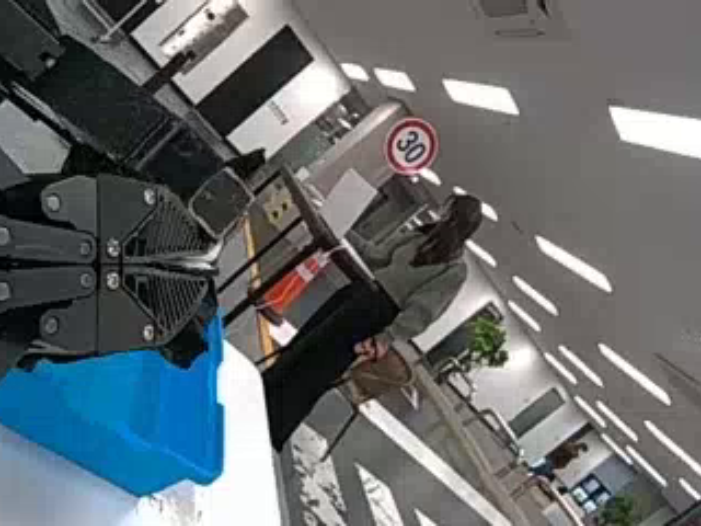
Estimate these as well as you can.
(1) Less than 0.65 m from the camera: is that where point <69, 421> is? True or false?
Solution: true
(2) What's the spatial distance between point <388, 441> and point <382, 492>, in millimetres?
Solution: about 903 mm
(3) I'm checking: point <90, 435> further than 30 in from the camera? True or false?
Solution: false
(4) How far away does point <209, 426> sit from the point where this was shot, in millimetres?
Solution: about 491 mm
